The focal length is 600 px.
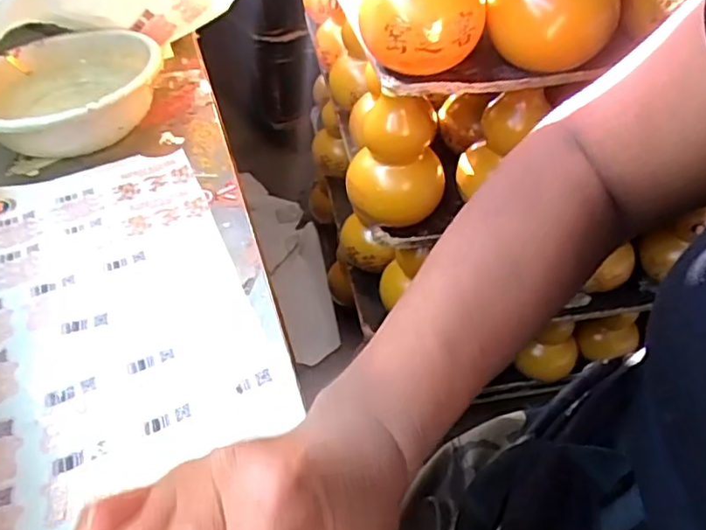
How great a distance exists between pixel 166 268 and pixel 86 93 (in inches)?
11.52

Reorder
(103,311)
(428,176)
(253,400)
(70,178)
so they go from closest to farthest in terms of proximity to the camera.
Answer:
(253,400) → (103,311) → (70,178) → (428,176)

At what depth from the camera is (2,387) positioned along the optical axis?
39.7cm

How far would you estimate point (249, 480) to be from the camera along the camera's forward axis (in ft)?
0.56

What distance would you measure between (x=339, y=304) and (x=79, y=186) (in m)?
0.57

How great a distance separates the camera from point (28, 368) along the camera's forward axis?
40.3cm

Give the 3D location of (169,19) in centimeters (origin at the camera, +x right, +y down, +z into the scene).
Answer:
(-21.0, -28.0, 66.8)

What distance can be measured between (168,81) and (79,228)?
10.00 inches

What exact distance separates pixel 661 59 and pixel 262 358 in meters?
0.28

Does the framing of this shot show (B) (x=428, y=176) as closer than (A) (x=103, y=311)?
No

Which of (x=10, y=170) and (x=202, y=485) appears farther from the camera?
(x=10, y=170)

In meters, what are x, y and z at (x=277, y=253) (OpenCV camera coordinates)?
(-0.165, -0.026, 1.292)

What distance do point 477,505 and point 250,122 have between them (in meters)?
1.27

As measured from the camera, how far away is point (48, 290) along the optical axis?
0.45 m

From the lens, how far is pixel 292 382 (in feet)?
1.26

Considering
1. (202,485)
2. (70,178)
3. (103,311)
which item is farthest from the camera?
(70,178)

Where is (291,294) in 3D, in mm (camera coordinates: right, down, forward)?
(-129, 60, 1238)

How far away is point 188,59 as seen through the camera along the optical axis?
69.4cm

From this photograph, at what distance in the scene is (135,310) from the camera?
0.43 meters

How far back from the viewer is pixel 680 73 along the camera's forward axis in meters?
0.25

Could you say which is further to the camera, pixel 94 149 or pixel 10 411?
pixel 94 149

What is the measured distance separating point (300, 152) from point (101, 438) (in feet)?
4.17

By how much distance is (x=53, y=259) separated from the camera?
46.4 cm
